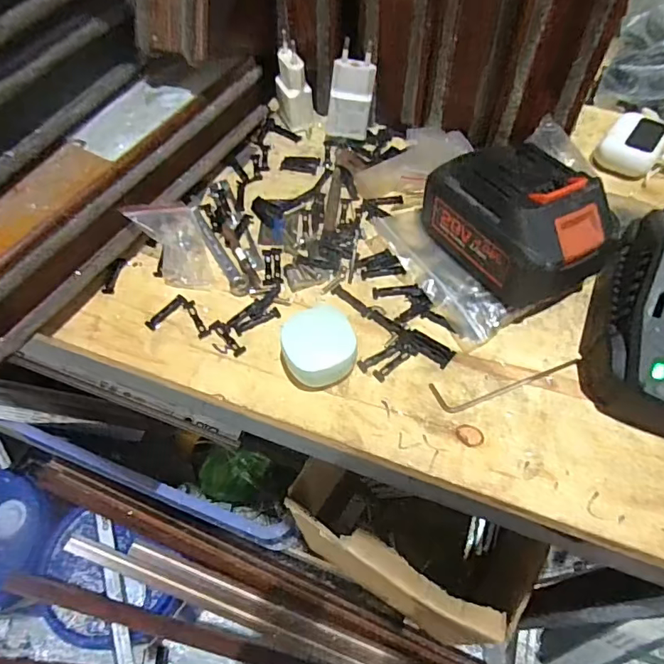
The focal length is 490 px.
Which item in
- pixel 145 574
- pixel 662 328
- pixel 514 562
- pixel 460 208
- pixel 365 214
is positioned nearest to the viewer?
pixel 662 328

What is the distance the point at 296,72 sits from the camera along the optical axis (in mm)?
405

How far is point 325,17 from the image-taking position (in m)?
0.386

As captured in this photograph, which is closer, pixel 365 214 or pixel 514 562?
pixel 365 214

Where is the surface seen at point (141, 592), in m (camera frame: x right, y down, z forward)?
(-0.378, 0.518, 0.984)

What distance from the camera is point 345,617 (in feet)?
3.512

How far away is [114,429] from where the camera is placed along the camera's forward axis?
0.869 m

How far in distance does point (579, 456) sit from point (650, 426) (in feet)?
0.159

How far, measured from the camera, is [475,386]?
308mm

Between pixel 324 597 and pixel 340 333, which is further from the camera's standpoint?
pixel 324 597

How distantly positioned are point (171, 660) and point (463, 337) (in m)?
1.259

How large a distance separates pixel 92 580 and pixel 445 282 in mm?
1020

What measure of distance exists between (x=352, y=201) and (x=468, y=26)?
0.146 metres

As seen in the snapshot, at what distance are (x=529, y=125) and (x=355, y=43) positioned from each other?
150 millimetres

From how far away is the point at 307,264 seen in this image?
35.9cm

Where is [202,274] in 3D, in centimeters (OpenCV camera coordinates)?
(-9.4, -4.2, 36.1)

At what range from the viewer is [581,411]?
294 mm

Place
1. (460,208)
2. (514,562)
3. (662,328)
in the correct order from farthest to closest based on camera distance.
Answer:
(514,562) → (460,208) → (662,328)

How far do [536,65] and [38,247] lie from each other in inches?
13.70

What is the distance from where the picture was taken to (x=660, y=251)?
0.892 ft

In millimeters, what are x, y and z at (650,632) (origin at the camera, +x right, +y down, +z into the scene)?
(613, 578, 953)

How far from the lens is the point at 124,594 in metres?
0.973
